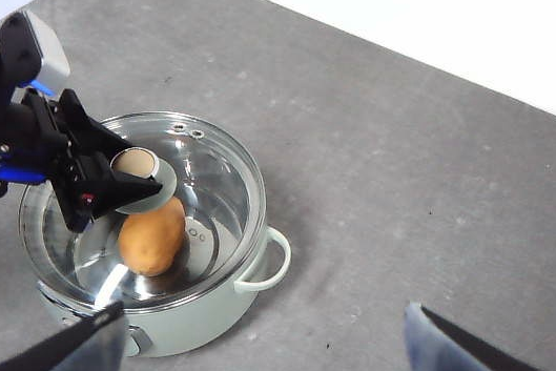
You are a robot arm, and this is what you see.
[INFO] forward distance from the jaw tips along the gripper's axis to the orange-brown potato: 33.7 centimeters
[INFO] gripper approach distance the lid: 41.9 centimeters
[INFO] sideways move to the orange-brown potato: left 11.8 centimeters
[INFO] left or right from the fingertips to the lid: left
